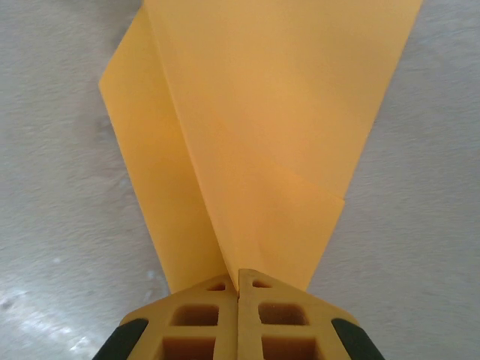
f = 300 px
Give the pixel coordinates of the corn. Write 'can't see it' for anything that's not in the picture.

can't see it

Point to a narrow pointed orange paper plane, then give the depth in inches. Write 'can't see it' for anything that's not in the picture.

x=262, y=134, 4 inches

